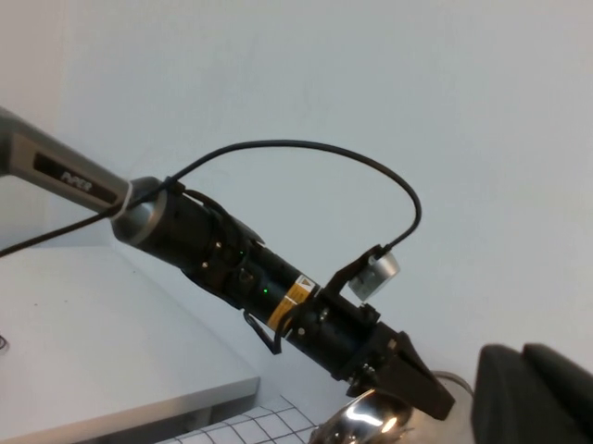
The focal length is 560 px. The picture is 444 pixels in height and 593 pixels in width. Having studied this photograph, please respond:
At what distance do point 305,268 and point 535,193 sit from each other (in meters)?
0.346

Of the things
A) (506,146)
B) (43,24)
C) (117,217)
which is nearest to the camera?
(117,217)

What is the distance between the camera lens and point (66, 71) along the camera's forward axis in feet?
4.234

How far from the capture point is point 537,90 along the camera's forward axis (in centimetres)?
53.3

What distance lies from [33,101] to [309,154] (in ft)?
2.467

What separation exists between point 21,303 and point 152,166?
325 millimetres

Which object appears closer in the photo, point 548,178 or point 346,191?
point 548,178

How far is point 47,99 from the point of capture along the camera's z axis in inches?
48.90

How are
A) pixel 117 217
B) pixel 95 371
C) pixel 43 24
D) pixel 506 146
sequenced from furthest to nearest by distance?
pixel 43 24
pixel 95 371
pixel 506 146
pixel 117 217

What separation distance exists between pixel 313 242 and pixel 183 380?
0.957ft

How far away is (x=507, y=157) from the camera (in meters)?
0.562

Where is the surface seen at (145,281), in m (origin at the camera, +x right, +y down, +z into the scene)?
(-0.303, 0.097, 1.144)

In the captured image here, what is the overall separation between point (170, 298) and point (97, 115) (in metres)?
0.430

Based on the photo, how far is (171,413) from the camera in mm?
800

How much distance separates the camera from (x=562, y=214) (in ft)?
1.724

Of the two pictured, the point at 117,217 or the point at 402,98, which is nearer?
the point at 117,217

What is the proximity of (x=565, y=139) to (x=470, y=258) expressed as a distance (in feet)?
0.501

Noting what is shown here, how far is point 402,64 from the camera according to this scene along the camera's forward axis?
644 mm

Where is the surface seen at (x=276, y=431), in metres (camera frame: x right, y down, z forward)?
(-0.025, 0.280, 0.798)

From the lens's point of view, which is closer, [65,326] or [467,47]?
[467,47]

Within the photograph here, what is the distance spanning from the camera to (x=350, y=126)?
2.315 feet

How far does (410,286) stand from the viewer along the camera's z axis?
26.05 inches

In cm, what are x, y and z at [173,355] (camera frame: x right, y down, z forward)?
(-19.4, 19.6, 90.7)
